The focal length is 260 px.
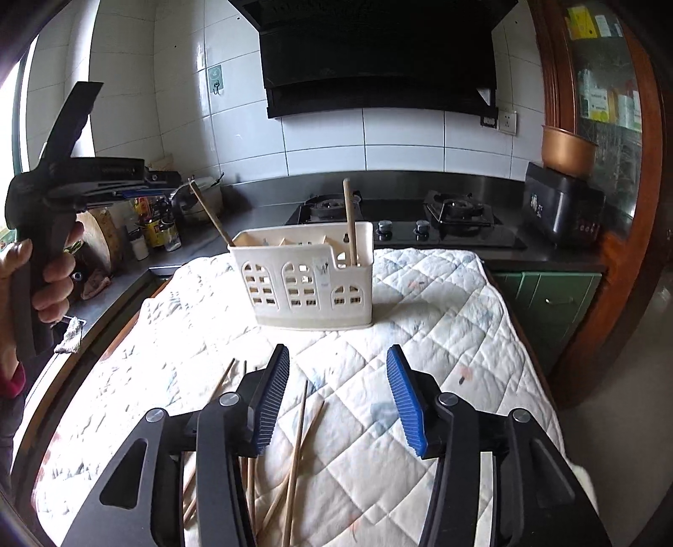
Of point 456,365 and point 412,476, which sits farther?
point 456,365

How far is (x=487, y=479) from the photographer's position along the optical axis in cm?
17.6

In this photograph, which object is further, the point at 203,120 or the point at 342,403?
the point at 203,120

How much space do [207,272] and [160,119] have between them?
1.029 meters

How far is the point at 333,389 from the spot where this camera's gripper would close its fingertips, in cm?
19.7

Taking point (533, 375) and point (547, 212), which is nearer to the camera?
point (533, 375)

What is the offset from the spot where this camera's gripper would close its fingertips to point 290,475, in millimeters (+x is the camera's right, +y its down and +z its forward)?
(-47, 154, 79)

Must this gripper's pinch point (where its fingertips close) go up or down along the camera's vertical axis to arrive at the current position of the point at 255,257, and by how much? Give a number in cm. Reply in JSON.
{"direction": "up", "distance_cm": 7.5}

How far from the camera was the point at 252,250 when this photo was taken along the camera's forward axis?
32.4 centimetres

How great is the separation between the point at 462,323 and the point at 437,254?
0.755 feet

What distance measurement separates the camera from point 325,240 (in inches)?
14.69

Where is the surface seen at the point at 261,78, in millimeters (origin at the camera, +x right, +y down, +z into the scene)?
(-306, -863, 785)

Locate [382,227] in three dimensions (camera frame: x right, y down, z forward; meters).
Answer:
(0.130, -0.165, 0.704)

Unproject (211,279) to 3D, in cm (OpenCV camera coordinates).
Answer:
(-28.8, -1.7, 55.3)

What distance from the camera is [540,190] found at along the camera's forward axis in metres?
0.612

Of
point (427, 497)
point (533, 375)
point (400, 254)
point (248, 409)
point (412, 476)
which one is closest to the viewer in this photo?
point (248, 409)

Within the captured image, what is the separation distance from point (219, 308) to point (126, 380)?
0.757 feet

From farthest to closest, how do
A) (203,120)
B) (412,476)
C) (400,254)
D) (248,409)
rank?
(203,120) > (400,254) > (412,476) > (248,409)

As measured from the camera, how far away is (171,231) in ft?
2.600

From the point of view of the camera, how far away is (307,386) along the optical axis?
1.019 ft

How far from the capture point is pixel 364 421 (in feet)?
0.865

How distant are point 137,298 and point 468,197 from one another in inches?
47.53

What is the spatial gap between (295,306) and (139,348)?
0.323 m

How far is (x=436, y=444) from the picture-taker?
6.4 centimetres

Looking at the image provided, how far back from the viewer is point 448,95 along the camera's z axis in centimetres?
70.4

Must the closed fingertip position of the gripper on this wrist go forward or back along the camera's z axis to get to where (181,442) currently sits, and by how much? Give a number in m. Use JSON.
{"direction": "back", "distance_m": 0.068}

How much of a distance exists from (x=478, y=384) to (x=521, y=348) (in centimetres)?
10.8
